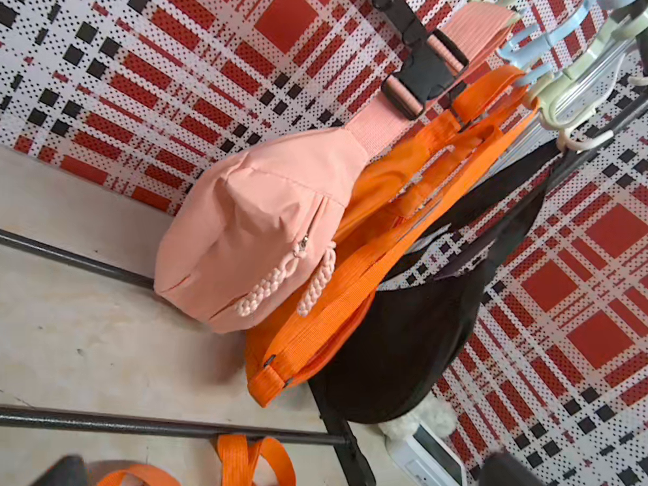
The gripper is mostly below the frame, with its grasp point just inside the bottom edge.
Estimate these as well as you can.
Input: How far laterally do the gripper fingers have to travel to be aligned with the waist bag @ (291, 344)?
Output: Right 1.0cm
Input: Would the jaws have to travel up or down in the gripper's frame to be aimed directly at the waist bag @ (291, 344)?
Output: Down
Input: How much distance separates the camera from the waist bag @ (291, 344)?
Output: 46.8cm
